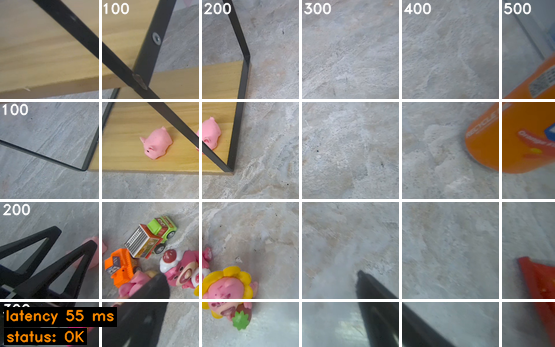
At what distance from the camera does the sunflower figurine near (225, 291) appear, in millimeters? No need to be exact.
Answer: About 182 millimeters.
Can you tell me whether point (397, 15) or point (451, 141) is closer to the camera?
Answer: Point (451, 141), I think.
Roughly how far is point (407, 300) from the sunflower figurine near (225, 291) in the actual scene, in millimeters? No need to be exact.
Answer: 176 millimeters or so.
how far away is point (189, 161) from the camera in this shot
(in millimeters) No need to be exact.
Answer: About 296 millimeters.
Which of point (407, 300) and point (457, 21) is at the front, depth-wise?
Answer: point (407, 300)
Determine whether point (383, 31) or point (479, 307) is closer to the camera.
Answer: Point (479, 307) is closer.
